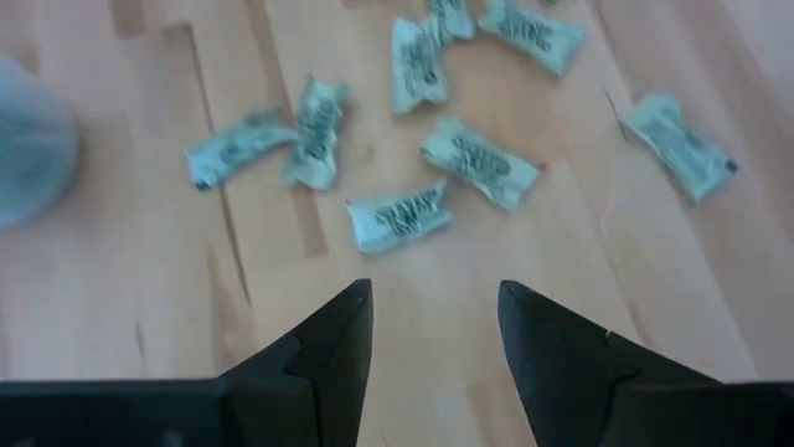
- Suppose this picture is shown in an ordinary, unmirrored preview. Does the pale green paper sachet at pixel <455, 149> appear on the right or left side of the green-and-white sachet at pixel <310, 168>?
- Right.
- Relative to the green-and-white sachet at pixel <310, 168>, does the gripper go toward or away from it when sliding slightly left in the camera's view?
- Toward.
